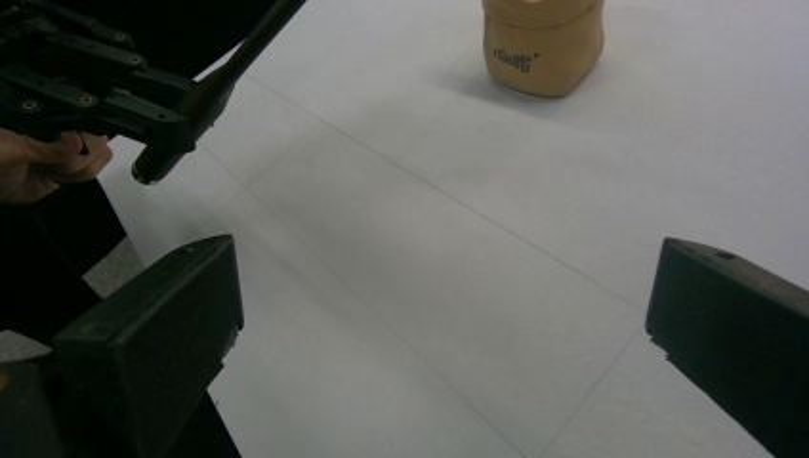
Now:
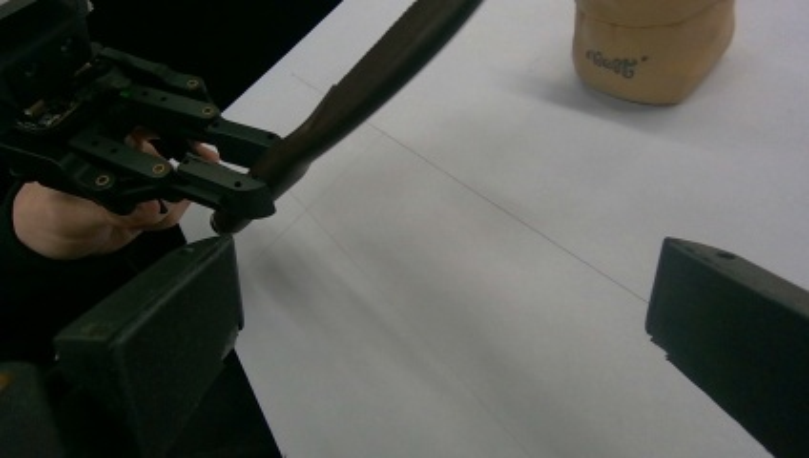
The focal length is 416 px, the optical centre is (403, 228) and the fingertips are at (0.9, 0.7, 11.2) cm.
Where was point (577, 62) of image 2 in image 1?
[487, 60]
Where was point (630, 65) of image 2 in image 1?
[526, 61]
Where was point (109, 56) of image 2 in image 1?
[37, 5]
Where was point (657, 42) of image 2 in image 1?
[544, 42]
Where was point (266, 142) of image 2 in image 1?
[188, 87]
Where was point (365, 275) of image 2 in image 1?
[297, 238]
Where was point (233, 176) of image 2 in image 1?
[158, 110]
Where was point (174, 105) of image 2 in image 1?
[101, 52]
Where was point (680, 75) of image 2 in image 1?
[564, 70]
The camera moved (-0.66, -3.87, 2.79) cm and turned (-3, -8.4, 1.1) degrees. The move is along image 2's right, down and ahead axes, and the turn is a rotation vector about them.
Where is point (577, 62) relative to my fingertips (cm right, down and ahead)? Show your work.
In image 1: (487, 60)
Lens distortion: small
With the camera's turn undone = (487, 60) rotated by (3, 8.4, -1.1) degrees = (552, 24)
Parallax in y = 24 - 62 = -38 px
Pixels from centre = 24 - 228 = -204 px
Depth = (focal length · move down - pixels from centre · move ahead) / parallax = (416 · (-3.87) - (-204) · 2.79) / (-38) = (-1609.92 - (-569.16)) / (-38) = -1040.76 / (-38) = 27.4 cm
Right of the camera ≈ 11.5 cm
Down from the camera ≈ -11.1 cm
From the fingertips = (right, down, depth) - fingertips = (11.5, -11.1, 27.4) - (0.9, 0.7, 11.2) = (10.6, -11.8, 16.2) cm
Between the fingers? no
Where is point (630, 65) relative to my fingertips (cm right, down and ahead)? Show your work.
In image 1: (526, 61)
Lens distortion: small
With the camera's turn undone = (526, 61) rotated by (3, 8.4, -1.1) degrees = (596, 21)
Parallax in y = 21 - 65 = -44 px
Pixels from centre = 21 - 228 = -207 px
Depth = (focal length · move down - pixels from centre · move ahead) / parallax = (416 · (-3.87) - (-207) · 2.79) / (-44) = (-1609.92 - (-577.53)) / (-44) = -1032.39 / (-44) = 23.5 cm
Right of the camera = (x - centre x) · depth / focal length = (630 - 403) · 23.5 / 416 = 12.8 cm
Down from the camera = (y - centre y) · depth / focal length = (65 - 228) · 23.5 / 416 = -9.2 cm
From the fingertips = (right, down, depth) - fingertips = (12.8, -9.2, 23.5) - (0.9, 0.7, 11.2) = (11.9, -9.9, 12.3) cm
Between the fingers? no
